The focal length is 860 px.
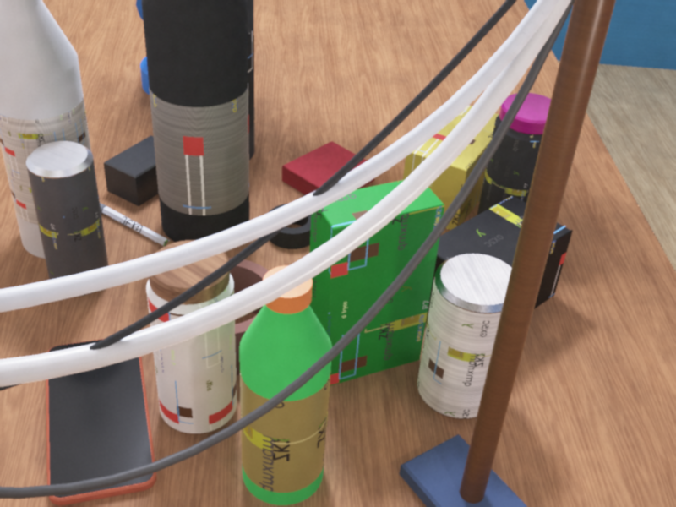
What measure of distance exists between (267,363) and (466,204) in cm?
40.4

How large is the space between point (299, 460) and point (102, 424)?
166 mm

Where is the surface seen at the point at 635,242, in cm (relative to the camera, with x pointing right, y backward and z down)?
(30.5, -88.5, -1.1)

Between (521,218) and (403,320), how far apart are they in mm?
160

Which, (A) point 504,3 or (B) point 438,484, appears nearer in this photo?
(A) point 504,3

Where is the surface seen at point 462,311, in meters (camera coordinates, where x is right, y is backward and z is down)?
(0.089, -0.616, 0.041)

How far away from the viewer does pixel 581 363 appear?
0.744m

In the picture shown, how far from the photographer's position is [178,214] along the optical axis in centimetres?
81.8

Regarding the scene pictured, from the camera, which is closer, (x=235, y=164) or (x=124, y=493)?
(x=124, y=493)

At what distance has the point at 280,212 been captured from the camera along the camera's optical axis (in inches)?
13.72

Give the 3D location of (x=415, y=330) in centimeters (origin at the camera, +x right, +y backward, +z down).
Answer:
(6.3, -71.0, 6.3)

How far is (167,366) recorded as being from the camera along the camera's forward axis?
0.615 m

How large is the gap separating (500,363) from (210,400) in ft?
0.744

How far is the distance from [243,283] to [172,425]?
0.151m

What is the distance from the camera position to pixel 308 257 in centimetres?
37.6

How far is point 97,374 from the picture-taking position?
2.273 ft

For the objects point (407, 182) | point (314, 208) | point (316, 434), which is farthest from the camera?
point (316, 434)

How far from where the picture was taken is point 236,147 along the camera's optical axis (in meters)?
0.787

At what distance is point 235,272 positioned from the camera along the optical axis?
751 mm

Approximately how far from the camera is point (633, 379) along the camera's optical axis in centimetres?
73.3

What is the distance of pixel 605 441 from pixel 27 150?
21.02 inches

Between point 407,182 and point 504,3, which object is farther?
point 407,182

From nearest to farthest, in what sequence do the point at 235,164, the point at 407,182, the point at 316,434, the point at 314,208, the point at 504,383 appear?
the point at 314,208 → the point at 407,182 → the point at 504,383 → the point at 316,434 → the point at 235,164
